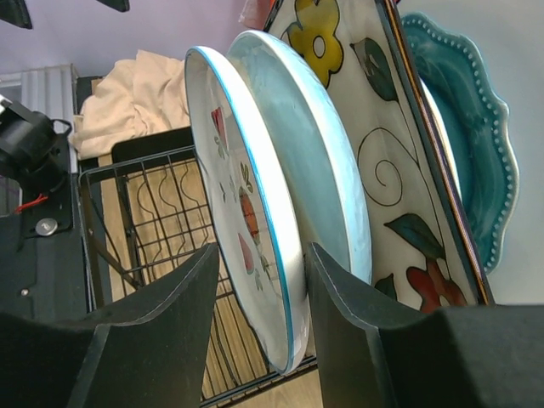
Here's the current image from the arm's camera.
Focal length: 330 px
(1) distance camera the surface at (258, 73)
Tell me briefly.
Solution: The camera sees the surface at (258, 73) at a depth of 0.186 m.
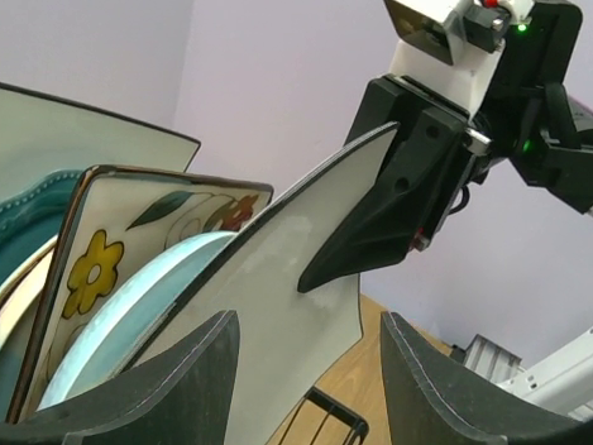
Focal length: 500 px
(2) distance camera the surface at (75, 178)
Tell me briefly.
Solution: The camera sees the surface at (75, 178) at a depth of 0.309 m.
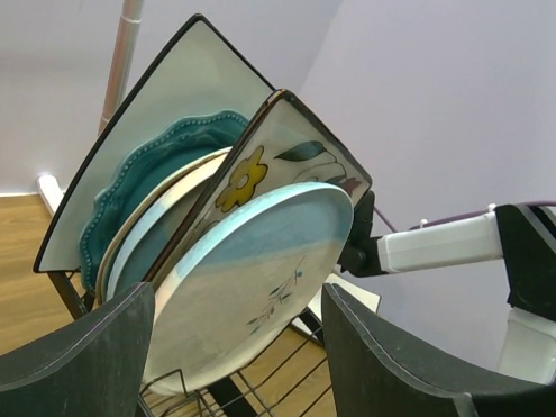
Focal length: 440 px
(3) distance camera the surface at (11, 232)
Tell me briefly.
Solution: The camera sees the surface at (11, 232) at a depth of 0.662 m.
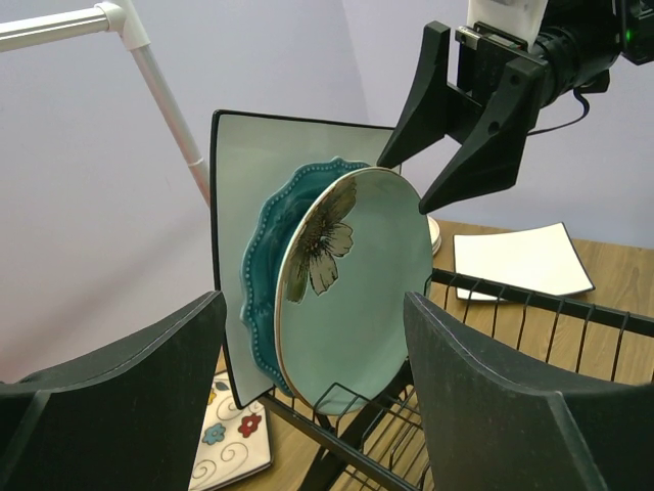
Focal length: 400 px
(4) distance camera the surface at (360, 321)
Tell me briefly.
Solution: The camera sees the surface at (360, 321) at a depth of 0.335 m.
